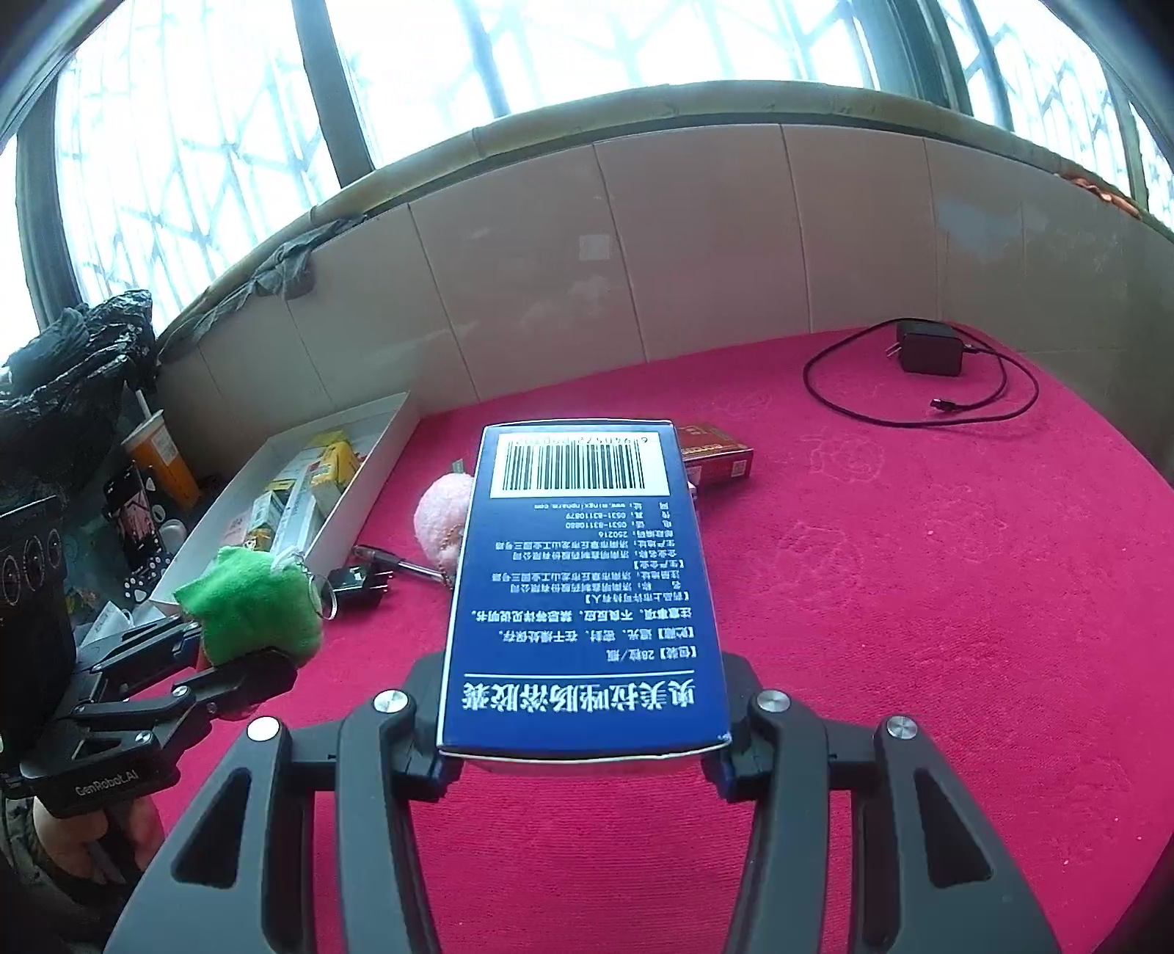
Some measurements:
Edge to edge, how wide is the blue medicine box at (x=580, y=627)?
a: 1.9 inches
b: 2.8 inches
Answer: a
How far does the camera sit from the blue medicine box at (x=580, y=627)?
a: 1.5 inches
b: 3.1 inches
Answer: b
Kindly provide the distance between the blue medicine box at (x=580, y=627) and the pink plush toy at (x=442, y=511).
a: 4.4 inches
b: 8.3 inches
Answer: b
